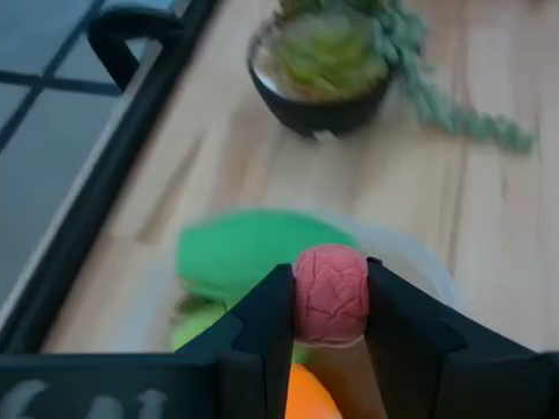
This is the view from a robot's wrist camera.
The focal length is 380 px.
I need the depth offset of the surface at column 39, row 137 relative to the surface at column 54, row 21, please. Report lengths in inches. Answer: roughly -14.5 in
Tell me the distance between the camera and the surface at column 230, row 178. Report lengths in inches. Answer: roughly 11.2 in
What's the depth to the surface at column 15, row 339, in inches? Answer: roughly 9.6 in
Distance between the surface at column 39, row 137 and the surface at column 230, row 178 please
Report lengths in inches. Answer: roughly 64.7 in
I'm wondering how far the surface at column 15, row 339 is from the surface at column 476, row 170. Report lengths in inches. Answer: roughly 12.7 in
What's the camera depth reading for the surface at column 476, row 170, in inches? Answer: roughly 9.9 in
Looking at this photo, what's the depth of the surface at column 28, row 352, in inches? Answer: roughly 9.6 in
